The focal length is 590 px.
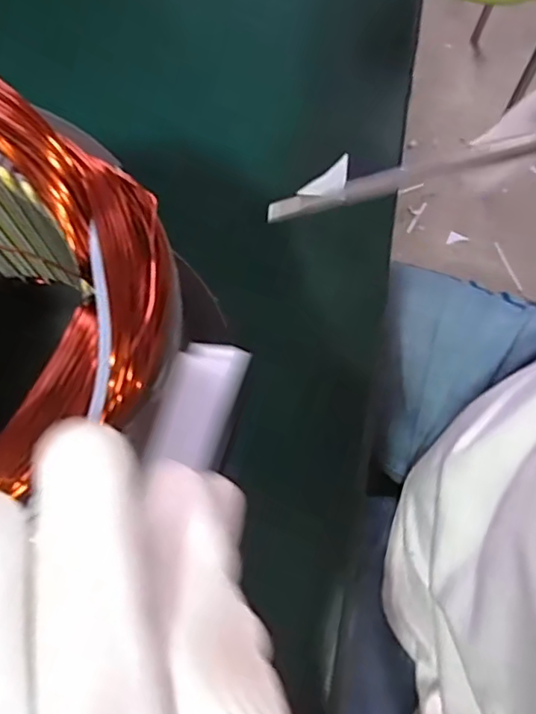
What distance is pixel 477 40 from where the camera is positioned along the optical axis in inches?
52.87

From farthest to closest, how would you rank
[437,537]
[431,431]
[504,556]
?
[431,431] > [437,537] > [504,556]

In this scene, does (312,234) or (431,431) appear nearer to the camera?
(312,234)

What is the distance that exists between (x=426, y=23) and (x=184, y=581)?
1482 millimetres

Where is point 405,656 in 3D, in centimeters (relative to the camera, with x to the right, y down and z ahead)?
(10.2, 22.5, 45.4)

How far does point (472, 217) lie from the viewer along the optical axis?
1.207 metres

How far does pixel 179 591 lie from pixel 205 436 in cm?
5.3

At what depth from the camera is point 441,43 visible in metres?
1.344

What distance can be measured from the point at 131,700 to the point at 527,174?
1324 millimetres

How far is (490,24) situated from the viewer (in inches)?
51.29

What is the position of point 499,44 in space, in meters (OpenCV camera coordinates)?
(0.524, -0.716, 1.339)

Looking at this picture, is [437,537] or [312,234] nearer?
[312,234]

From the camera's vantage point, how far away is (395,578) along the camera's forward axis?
456 mm

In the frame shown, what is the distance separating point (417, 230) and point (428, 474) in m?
0.845

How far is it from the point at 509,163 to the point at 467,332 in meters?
0.840

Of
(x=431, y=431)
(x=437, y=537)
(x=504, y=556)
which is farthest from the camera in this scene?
(x=431, y=431)

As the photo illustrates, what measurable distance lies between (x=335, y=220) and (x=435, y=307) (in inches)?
8.81

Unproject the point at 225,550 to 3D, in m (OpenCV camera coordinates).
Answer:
(-0.010, 0.042, 0.128)

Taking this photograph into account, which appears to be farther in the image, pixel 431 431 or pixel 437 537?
pixel 431 431

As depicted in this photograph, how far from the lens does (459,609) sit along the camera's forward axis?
14.18 inches

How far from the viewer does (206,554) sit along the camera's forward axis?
12.4 cm

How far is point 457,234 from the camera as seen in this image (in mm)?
1195

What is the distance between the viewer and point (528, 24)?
1284mm
